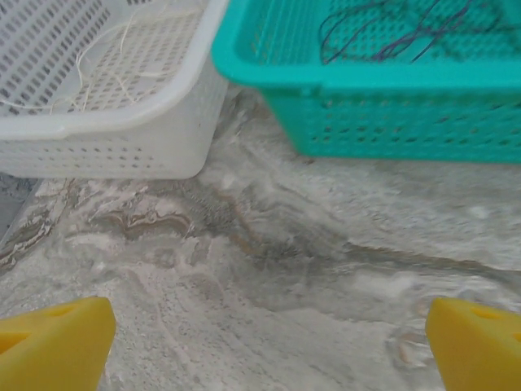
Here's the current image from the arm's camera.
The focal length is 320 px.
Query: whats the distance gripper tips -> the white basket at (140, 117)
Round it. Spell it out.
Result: Eleven centimetres.
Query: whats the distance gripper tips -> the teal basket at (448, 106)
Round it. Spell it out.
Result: Fourteen centimetres.
